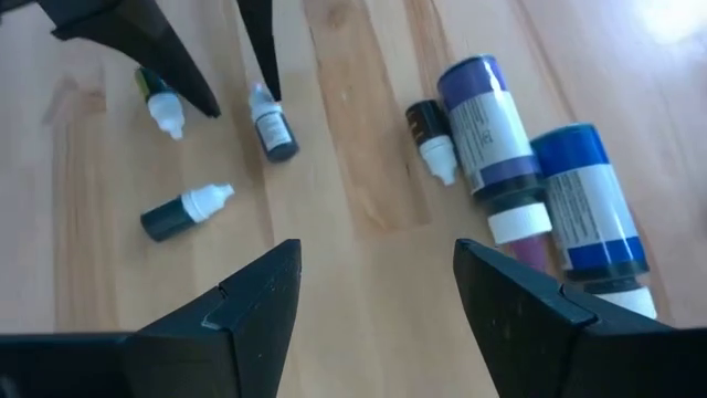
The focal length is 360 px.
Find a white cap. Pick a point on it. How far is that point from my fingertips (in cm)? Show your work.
Where the fingertips would meet: pixel (386, 260), depth ≈ 10.9 cm
White cap: pixel (519, 222), depth ≈ 17.2 cm
Forward = object depth − fingertip depth = 17.2 − 10.9 = 6.3 cm
Right of the fingertips ≈ 7.0 cm
Down from the fingertips ≈ -0.7 cm
Straight-line distance = √(forward² + right² + down²) = √(6.3² + 7.0² + (-0.7)²) = 9.4 cm
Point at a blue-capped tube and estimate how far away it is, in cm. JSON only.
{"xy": [598, 238], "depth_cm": 16.6}
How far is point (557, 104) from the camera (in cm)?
21.9
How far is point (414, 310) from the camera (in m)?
0.191
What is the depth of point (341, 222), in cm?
20.4
